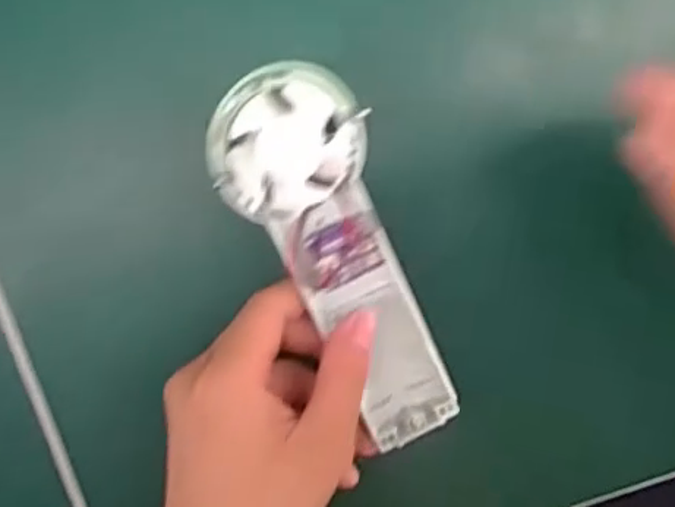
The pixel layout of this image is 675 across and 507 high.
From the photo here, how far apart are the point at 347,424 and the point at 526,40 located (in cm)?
33.9

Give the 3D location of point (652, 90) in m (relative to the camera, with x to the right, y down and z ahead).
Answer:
(0.106, -0.055, 0.273)

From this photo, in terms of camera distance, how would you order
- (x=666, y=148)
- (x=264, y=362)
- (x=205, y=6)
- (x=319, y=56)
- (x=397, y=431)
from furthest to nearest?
1. (x=319, y=56)
2. (x=205, y=6)
3. (x=397, y=431)
4. (x=264, y=362)
5. (x=666, y=148)

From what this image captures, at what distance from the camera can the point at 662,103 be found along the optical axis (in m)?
0.273

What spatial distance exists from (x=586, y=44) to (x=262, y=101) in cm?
32.2

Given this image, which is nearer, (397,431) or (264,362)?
(264,362)

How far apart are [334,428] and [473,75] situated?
32.2 centimetres

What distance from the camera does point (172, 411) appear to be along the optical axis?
327mm

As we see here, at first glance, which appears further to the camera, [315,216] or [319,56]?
[319,56]

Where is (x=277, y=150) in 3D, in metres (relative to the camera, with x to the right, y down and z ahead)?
(-0.023, -0.040, 0.319)

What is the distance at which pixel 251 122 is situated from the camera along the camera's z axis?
323 mm

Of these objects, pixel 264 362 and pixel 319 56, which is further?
pixel 319 56

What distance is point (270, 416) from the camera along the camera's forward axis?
325 mm

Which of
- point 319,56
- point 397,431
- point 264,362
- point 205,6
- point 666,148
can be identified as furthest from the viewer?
point 319,56

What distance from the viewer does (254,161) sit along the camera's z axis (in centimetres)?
31.9

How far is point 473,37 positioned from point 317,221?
0.269 m

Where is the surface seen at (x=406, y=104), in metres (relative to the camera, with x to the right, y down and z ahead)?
(0.048, -0.104, 0.569)

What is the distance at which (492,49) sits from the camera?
0.565 m

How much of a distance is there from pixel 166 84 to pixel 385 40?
0.158 metres

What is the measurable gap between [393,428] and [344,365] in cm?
4.9

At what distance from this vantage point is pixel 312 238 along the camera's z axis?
34.7cm

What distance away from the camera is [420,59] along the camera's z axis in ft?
1.841

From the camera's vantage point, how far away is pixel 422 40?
1.825ft
